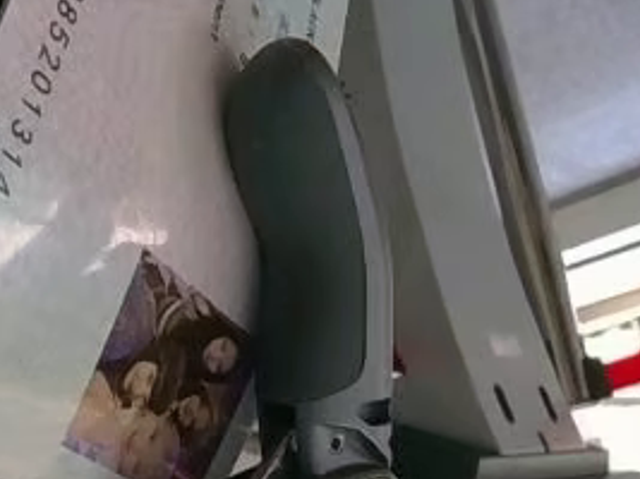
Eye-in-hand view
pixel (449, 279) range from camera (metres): 1.24
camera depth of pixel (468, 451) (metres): 1.13
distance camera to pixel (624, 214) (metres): 3.89
